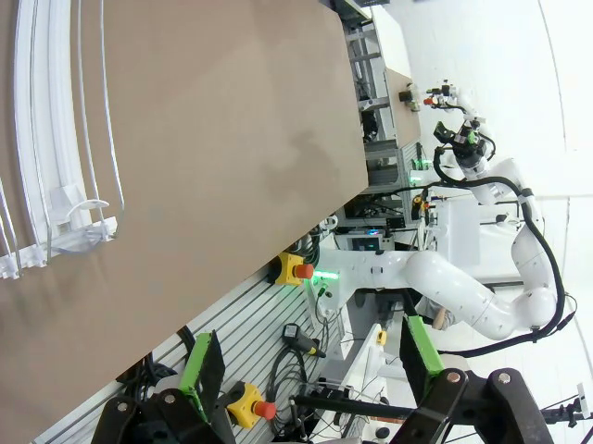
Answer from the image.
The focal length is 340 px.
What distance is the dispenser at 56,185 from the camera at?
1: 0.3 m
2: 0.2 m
1: 0.3 m

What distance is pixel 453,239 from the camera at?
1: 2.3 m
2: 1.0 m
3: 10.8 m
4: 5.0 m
1: 2.3 m

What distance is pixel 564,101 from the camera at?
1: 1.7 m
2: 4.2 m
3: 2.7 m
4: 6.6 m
3: 2.7 m

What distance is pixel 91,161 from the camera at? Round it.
0.3 m

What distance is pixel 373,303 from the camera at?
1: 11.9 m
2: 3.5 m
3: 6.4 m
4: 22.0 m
2: 3.5 m

